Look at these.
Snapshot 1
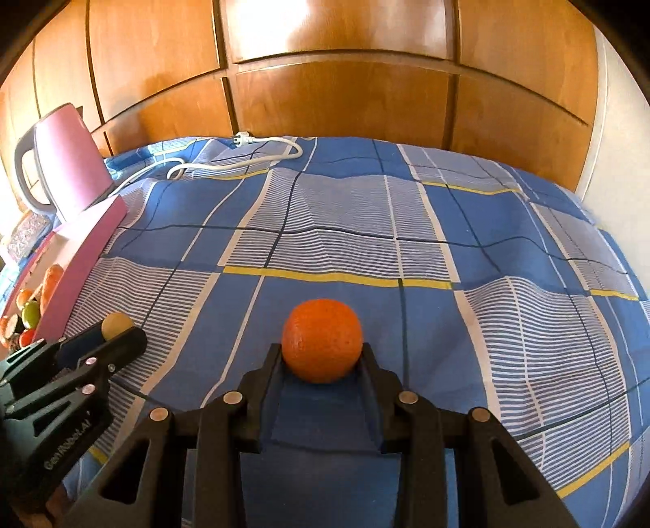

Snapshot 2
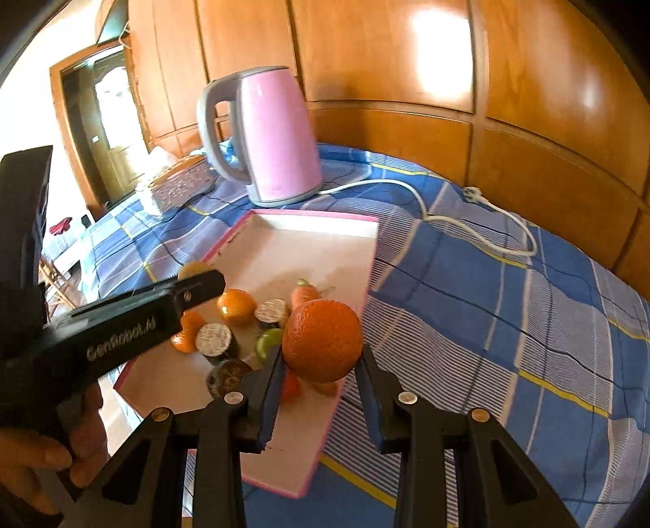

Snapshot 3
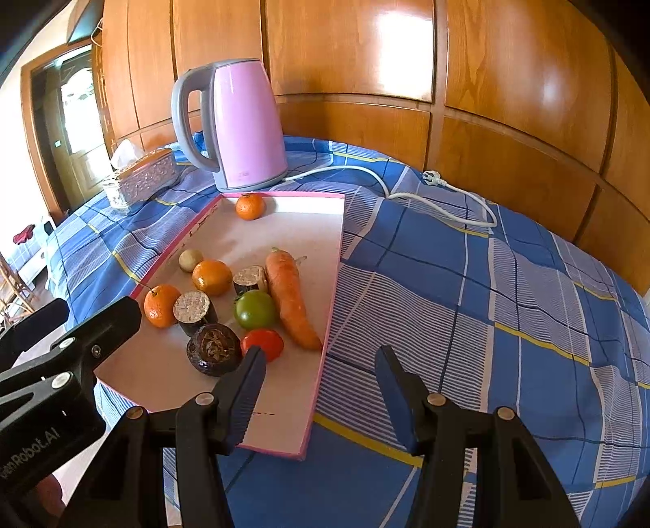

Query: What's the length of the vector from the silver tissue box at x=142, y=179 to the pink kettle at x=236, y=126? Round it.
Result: 10 inches
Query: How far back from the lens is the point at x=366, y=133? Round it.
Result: 17 inches
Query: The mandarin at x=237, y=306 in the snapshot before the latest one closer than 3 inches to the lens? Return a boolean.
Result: false
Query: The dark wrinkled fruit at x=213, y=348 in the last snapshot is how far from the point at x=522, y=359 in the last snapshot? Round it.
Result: 10 inches
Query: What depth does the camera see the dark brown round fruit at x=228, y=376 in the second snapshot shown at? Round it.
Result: 7 inches
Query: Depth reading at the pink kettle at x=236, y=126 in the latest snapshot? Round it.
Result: 12 inches
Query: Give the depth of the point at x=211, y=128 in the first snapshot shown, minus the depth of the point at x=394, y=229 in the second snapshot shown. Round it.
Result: 3 inches
